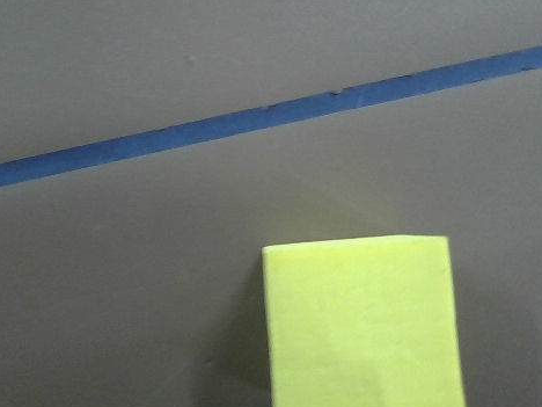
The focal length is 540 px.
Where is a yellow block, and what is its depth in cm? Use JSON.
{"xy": [361, 309], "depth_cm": 17.1}
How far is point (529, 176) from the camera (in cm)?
23.8
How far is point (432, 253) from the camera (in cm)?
17.4
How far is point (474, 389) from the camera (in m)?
0.228
